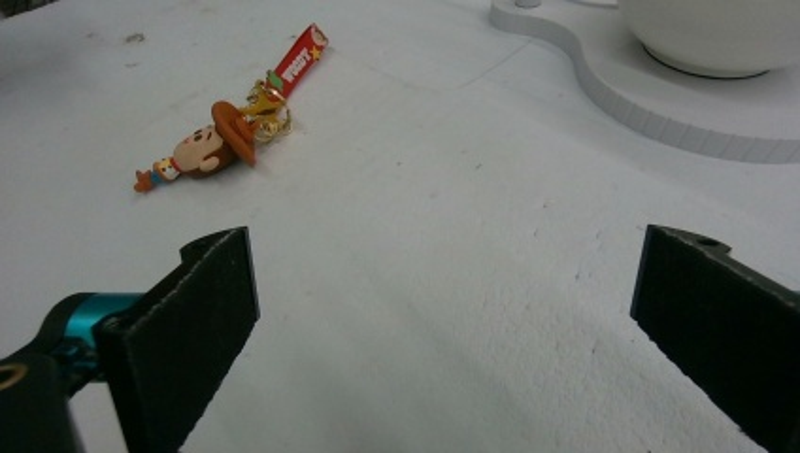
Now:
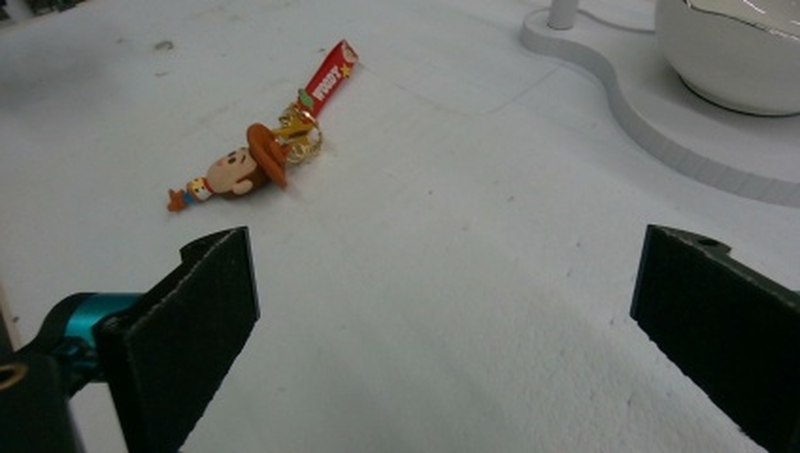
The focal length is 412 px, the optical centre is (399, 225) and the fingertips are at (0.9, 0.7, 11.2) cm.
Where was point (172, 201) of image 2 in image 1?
[139, 181]
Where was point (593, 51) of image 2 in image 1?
[560, 27]
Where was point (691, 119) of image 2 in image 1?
[655, 85]
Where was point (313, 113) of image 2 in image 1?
[283, 93]
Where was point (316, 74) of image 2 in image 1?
[285, 57]
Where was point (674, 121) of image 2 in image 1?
[639, 88]
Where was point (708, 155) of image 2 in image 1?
[670, 117]
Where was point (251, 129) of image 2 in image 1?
[216, 106]
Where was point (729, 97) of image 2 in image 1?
[689, 60]
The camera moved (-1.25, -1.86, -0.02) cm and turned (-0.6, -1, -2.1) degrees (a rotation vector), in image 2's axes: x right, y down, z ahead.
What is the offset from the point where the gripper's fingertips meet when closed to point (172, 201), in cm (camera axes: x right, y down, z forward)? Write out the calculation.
Same point in image 1: (139, 181)
Lens distortion: small
Corrected for the turn = (139, 181) rotated by (0.6, 1, 2.1) degrees = (150, 168)
Shift in y = 168 − 201 = -33 px
Pixels from centre = 168 − 225 = -57 px
Depth = (focal length × move down − pixels from centre × move ahead) / shift = (412 × (-1.86) − (-57) × (-0.02)) / (-33) = (-766.32 − 1.14) / (-33) = -767.46 / (-33) = 23.3 cm
Right of the camera = (x − centre x) × depth / focal length = (172 − 399) × 23.3 / 412 = -12.8 cm
Down from the camera = (y − centre y) × depth / focal length = (201 − 225) × 23.3 / 412 = -1.4 cm
From the fingertips = (right, down, depth) − fingertips = (-12.8, -1.4, 23.3) − (0.9, 0.7, 11.2) = (-13.7, -2.1, 12.1) cm
Between the fingers? no
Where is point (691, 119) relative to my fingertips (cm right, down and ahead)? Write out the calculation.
Same point in image 1: (655, 85)
Lens distortion: small
Corrected for the turn = (655, 85) rotated by (0.6, 1, 2.1) degrees = (671, 88)
Shift in y = 88 − 119 = -31 px
Pixels from centre = 88 − 225 = -137 px
Depth = (focal length × move down − pixels from centre × move ahead) / shift = (412 × (-1.86) − (-137) × (-0.02)) / (-31) = (-766.32 − 2.74) / (-31) = -769.06 / (-31) = 24.8 cm
Right of the camera ≈ 17.8 cm
Down from the camera ≈ -6.5 cm
From the fingertips = (right, down, depth) − fingertips = (17.8, -6.5, 24.8) − (0.9, 0.7, 11.2) = (16.9, -7.2, 13.6) cm
Between the fingers? no
